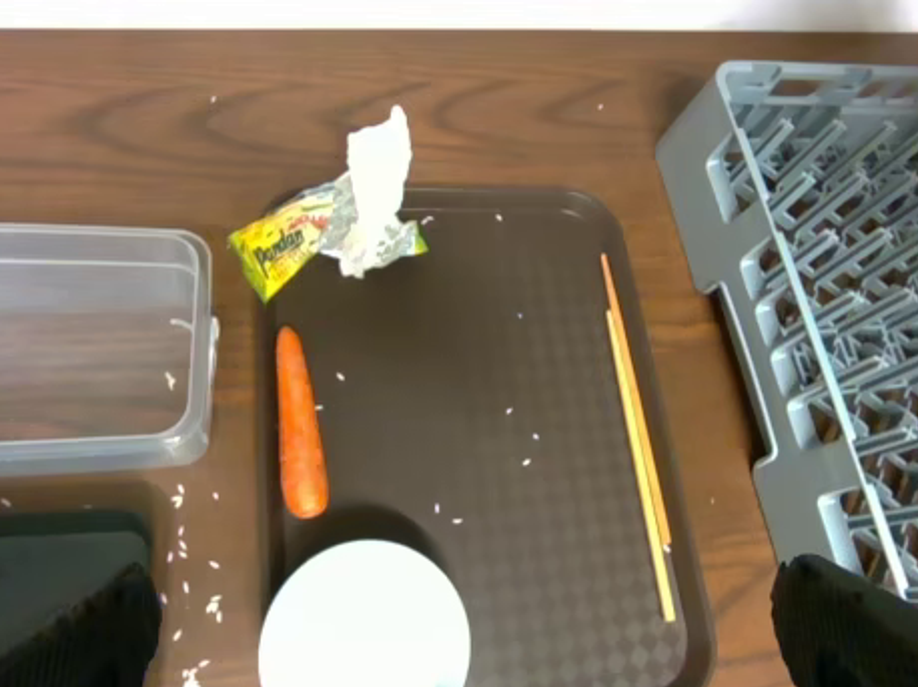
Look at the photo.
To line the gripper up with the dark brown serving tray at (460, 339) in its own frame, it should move 0.7 cm left and 13.4 cm down.
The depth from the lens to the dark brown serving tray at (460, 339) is 50.2 cm.
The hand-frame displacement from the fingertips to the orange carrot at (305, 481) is 10.3 cm left, 17.9 cm down and 26.7 cm forward.
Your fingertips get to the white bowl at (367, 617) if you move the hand 6.2 cm left, 24.9 cm down and 22.1 cm forward.
